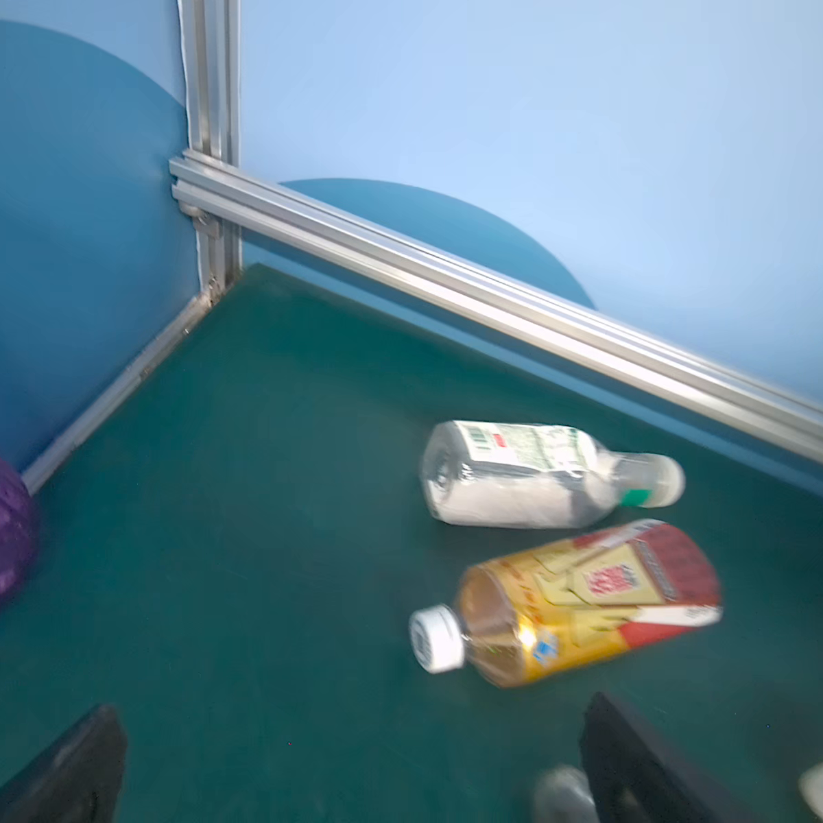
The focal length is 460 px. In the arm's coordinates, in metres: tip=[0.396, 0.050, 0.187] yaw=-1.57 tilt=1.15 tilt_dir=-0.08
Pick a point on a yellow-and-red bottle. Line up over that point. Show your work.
Yellow-and-red bottle: pixel (589, 605)
Where the gripper would land: (276, 792)
Offset right in the picture ≈ 0.158 m
Offset up in the picture ≈ 0.074 m
Picture right, in the arm's axes = (cos(yaw), sin(yaw)) = (cos(-1.57), sin(-1.57)) = (0.001, -1.000)
Picture up, in the arm's axes = (-sin(yaw), cos(yaw)) = (1.000, 0.001)
Move = offset right × picture right + offset up × picture up = 0.158 × (0.001, -1.000) + 0.074 × (1.000, 0.001) = (0.074, -0.158) m
Goal = tip + move = (0.396, 0.050) + (0.074, -0.158) = (0.470, -0.108) m
Distance to move = √(0.074² + (-0.158)²) = 0.174 m
Lined up before the move (within 0.02 m)? 0.174 ≥ 0.02, so no
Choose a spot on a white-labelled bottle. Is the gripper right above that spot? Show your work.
White-labelled bottle: pixel (519, 474)
Where the gripper would land: (276, 792)
Offset right in the picture ≈ 0.140 m
Offset up in the picture ≈ 0.156 m
Picture right, in the arm's axes = (cos(yaw), sin(yaw)) = (cos(-1.57), sin(-1.57)) = (0.001, -1.000)
Picture up, in the arm's axes = (-sin(yaw), cos(yaw)) = (1.000, 0.001)
Move = offset right × picture right + offset up × picture up = 0.140 × (0.001, -1.000) + 0.156 × (1.000, 0.001) = (0.156, -0.140) m
Goal = tip + move = (0.396, 0.050) + (0.156, -0.140) = (0.552, -0.090) m
Distance to move = √(0.156² + (-0.140)²) = 0.210 m
Lined up (within 0.02 m)? 0.210 ≥ 0.02, so no
